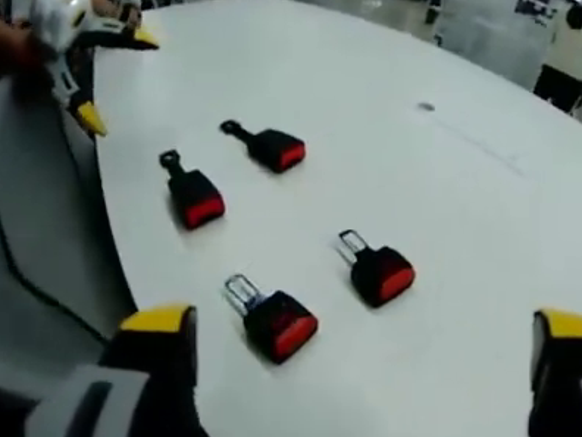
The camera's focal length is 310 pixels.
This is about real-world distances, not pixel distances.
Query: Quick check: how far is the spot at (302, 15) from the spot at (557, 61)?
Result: 1993 mm
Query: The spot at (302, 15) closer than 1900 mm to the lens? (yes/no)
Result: Yes
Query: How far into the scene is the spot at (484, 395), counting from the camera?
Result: 197 mm
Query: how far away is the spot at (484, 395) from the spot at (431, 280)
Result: 129 mm
